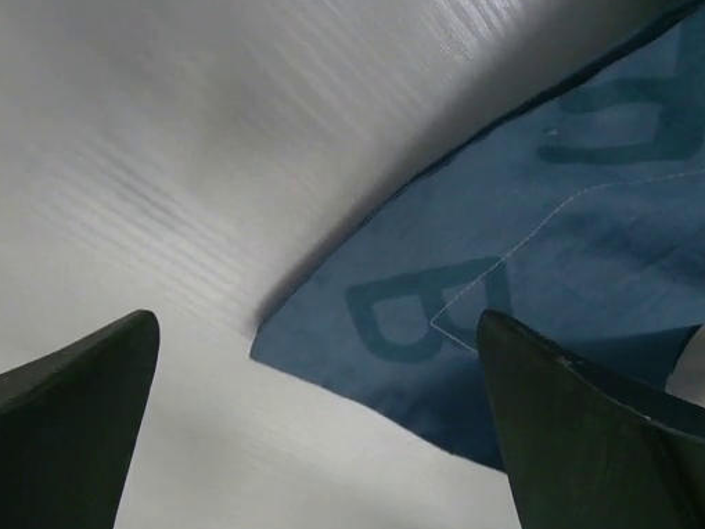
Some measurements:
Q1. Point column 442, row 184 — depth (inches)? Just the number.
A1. 6.5

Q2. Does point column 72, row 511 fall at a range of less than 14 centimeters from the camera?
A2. yes

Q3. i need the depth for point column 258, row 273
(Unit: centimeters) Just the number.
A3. 18.5

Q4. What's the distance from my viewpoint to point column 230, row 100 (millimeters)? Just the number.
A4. 146

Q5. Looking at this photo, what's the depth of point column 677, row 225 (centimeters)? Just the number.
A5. 18.4

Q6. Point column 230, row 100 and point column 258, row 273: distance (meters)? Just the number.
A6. 0.062

